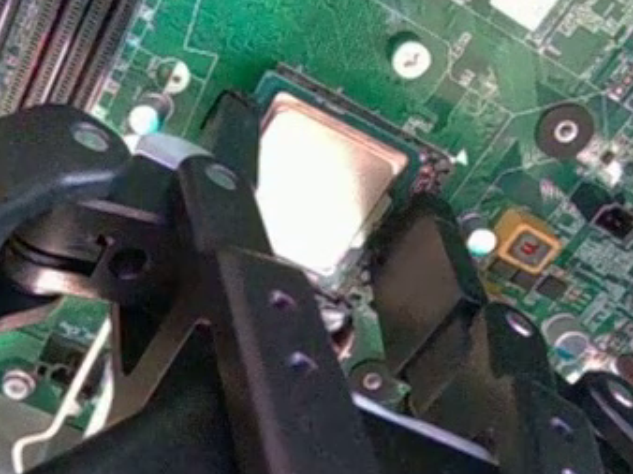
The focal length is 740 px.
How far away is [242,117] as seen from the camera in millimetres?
140

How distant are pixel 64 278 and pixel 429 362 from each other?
0.210 feet

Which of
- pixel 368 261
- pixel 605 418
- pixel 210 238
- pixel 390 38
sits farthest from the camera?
pixel 368 261

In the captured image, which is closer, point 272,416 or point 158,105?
point 272,416

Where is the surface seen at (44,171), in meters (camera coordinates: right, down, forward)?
(-0.035, -0.008, 0.092)

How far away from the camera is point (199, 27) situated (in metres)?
0.14

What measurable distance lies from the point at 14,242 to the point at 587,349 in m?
0.14

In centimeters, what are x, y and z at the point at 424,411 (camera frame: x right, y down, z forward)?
(1.8, 2.9, 12.4)

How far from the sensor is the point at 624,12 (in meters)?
0.15

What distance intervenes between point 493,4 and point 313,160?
0.151 ft

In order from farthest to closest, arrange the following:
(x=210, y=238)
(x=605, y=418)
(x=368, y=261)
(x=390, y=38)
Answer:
(x=368, y=261)
(x=390, y=38)
(x=605, y=418)
(x=210, y=238)

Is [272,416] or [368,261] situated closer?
[272,416]

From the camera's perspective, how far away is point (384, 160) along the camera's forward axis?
15.1cm

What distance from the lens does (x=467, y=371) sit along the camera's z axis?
118 mm

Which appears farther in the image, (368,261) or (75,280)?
(368,261)

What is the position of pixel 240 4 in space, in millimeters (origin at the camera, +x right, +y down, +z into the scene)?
(-15, -45, 143)

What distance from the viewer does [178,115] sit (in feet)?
0.50

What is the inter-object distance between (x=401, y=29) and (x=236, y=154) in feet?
0.15

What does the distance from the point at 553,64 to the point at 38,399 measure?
5.73 inches

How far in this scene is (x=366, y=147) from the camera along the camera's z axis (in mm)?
148

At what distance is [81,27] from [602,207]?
4.38 inches

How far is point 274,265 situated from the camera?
3.61 inches

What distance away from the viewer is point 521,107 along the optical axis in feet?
0.51
